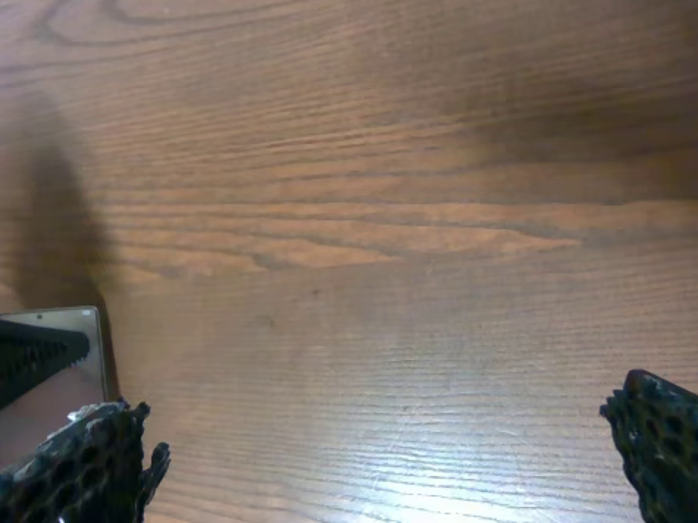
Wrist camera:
[request] Please report the distance between the fingertips and the phone.
[reply] 0.38 meters
